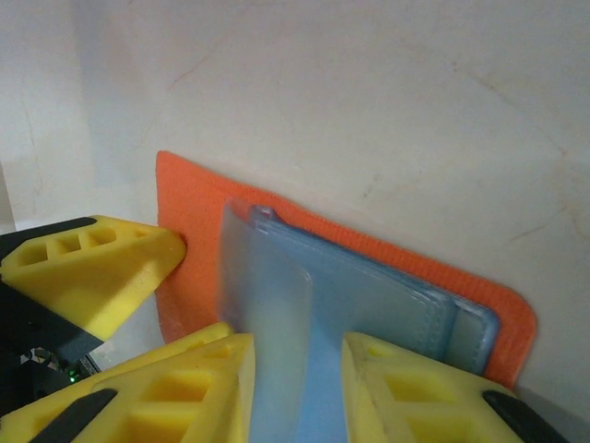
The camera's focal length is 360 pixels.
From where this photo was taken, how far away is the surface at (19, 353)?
About 14.0 cm
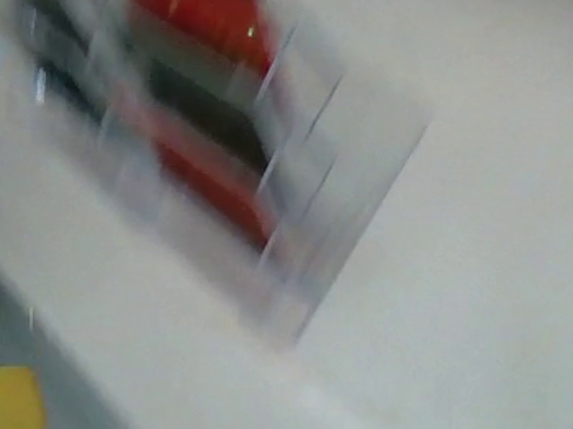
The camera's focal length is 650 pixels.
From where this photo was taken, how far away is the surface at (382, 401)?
About 24.1 cm
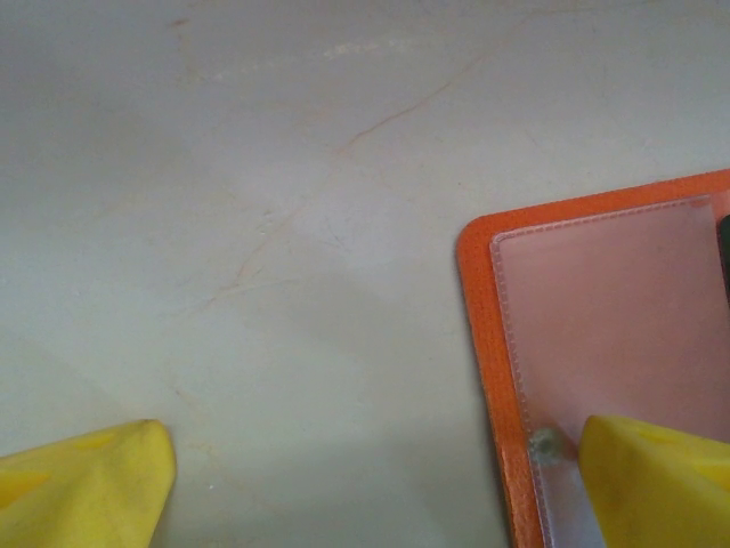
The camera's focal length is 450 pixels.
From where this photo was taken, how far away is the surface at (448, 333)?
About 9.8 cm
